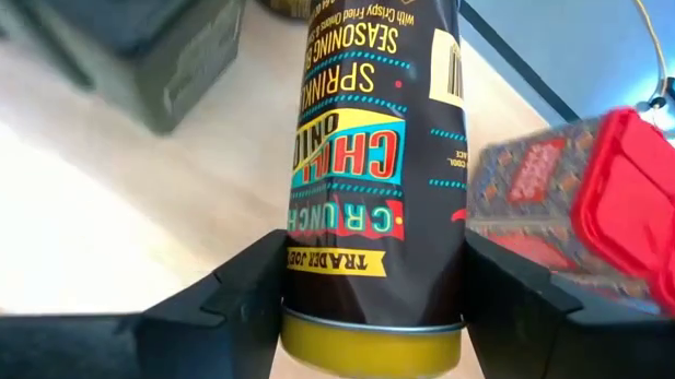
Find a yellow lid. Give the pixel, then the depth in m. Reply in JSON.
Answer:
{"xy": [371, 353], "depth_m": 0.078}

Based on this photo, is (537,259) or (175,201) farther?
(537,259)

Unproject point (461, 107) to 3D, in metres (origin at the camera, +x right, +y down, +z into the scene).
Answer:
(0.035, -0.023, 0.100)

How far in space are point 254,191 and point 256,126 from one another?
0.106 feet

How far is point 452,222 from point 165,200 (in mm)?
124

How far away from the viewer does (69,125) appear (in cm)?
14.6

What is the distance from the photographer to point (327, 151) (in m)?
0.088

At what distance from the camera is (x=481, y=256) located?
3.29 inches

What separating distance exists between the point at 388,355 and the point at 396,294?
0.013 metres

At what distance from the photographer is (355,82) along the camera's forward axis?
0.290 ft

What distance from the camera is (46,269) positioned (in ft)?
0.457

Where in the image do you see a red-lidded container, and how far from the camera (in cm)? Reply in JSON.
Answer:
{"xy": [602, 193], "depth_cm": 13.7}

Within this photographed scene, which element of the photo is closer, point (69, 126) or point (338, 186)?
point (338, 186)

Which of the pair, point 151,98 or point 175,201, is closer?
point 151,98

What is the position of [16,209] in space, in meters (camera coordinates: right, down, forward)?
(-0.125, 0.008, 0.138)

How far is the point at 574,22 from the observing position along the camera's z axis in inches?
64.80

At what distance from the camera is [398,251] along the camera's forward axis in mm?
83

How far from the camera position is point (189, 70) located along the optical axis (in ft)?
0.417

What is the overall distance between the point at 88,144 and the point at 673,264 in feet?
0.816
